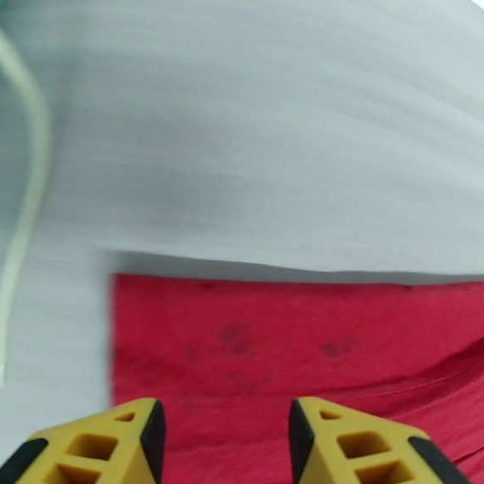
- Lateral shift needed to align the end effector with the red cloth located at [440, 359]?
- 168 millimetres to the right
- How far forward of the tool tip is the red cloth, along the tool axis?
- 93 millimetres
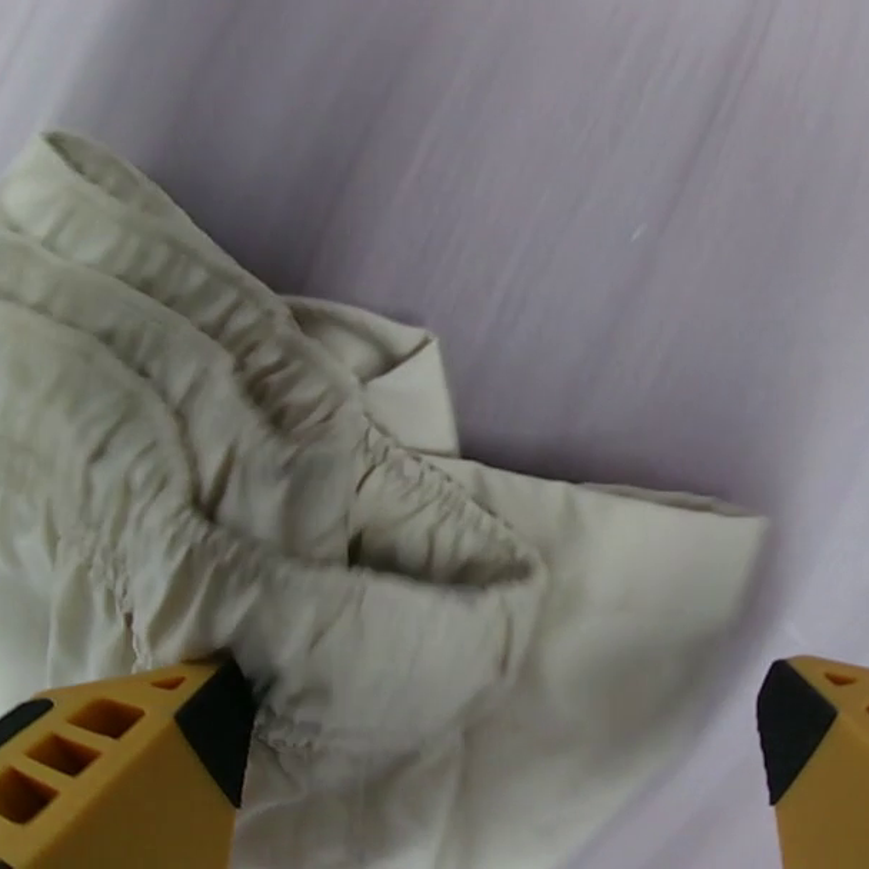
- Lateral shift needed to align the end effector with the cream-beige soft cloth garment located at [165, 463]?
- 57 millimetres to the left
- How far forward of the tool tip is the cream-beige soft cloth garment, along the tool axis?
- 21 millimetres
